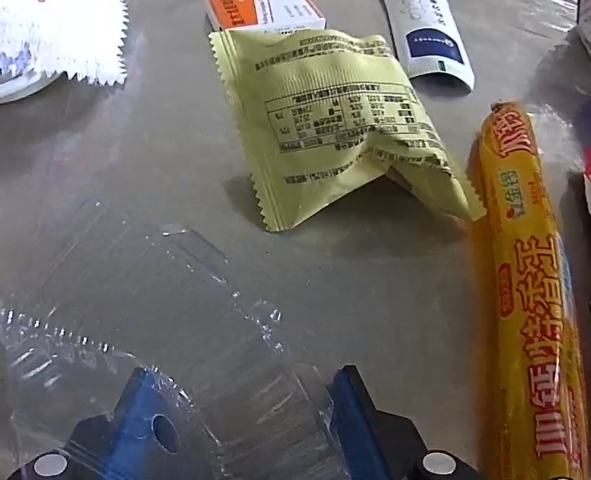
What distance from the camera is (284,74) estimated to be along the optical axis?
0.130 meters

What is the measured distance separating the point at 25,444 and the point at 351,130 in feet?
0.455

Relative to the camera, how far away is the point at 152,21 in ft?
0.713

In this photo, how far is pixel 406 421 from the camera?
9.1 centimetres

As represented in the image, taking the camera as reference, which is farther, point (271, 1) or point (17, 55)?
point (271, 1)

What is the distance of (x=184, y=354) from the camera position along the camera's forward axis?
0.427ft

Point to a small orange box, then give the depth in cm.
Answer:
(263,5), 19.7 cm

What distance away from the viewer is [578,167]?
18.8 cm

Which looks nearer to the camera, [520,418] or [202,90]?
[520,418]

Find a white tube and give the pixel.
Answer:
(423,9)

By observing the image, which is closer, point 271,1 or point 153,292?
point 153,292

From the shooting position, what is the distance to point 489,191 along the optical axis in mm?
157

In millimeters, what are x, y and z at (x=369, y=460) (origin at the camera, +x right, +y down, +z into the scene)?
(16, 45, 83)

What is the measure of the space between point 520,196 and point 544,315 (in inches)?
1.73

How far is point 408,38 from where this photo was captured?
0.209 m

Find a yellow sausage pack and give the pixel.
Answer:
(528, 291)

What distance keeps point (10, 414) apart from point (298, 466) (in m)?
0.092

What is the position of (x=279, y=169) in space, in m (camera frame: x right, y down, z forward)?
(-0.005, -0.023, 0.141)

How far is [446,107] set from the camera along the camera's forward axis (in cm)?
19.6

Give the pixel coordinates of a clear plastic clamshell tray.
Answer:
(176,342)

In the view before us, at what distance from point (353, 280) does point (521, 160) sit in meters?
0.078

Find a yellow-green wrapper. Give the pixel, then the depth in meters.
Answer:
(336, 125), 0.129 meters
